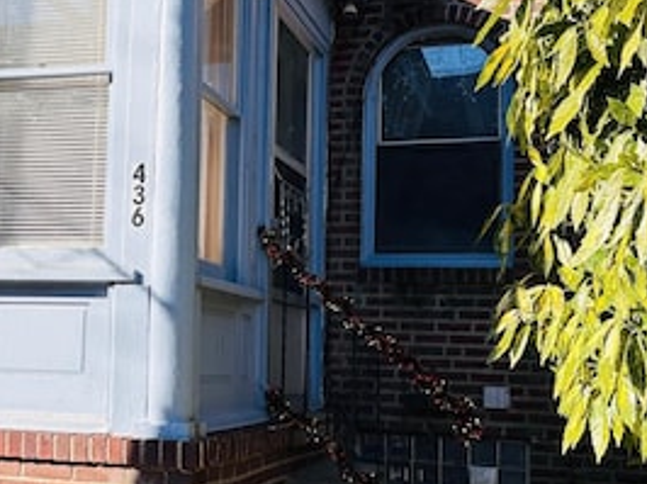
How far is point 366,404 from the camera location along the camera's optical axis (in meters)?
7.31

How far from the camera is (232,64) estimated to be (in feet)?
18.4

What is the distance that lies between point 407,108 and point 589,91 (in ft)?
10.4

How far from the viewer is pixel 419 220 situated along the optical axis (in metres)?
7.44

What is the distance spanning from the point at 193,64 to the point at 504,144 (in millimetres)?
3092

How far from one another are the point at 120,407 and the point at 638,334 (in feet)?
7.11

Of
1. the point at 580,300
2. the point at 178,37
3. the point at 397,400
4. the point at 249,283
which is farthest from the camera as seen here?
the point at 397,400

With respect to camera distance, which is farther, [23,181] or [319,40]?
[319,40]

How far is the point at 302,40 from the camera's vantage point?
6954mm

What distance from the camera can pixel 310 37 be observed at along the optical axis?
7.06 m

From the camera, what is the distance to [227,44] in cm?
553

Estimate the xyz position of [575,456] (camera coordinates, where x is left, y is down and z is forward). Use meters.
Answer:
(-1.52, 1.31, 6.94)

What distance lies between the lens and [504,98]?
7288 millimetres

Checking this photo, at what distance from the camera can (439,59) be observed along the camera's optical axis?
24.7ft

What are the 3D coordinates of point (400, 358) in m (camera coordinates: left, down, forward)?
(-0.42, 0.66, 6.28)

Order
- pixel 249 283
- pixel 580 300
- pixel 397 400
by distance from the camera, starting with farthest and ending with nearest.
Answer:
pixel 397 400 > pixel 249 283 > pixel 580 300

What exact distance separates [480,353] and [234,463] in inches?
97.6

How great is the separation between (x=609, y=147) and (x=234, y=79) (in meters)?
2.26

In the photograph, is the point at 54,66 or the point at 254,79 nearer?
the point at 54,66

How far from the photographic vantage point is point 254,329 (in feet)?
19.3

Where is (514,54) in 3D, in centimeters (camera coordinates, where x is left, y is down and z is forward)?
(-74, -74, 438)

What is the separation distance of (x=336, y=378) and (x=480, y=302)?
106 cm

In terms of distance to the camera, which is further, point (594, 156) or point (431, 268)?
point (431, 268)
